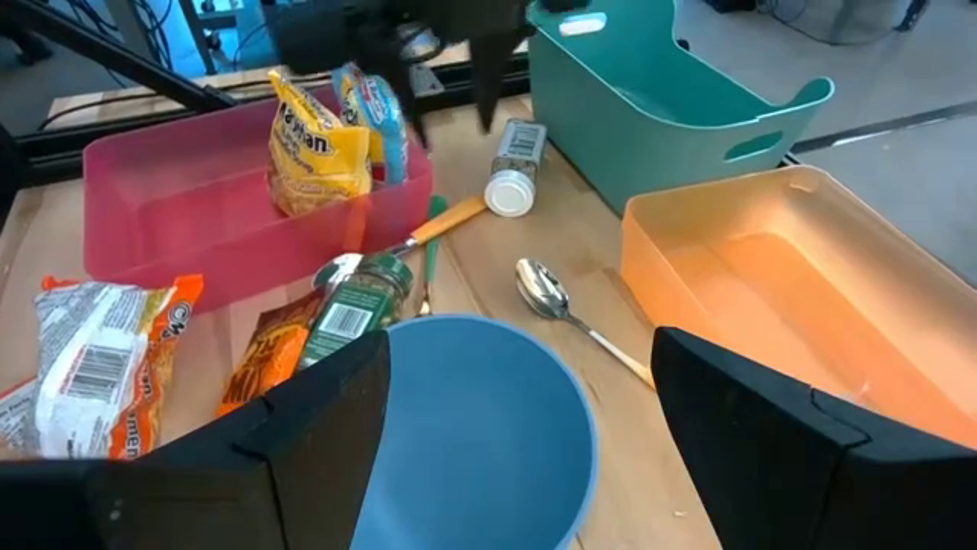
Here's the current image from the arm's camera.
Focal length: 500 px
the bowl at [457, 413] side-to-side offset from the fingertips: left by 2.9 cm
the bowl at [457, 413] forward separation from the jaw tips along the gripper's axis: 16.4 cm
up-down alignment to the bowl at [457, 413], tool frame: down by 13.7 cm
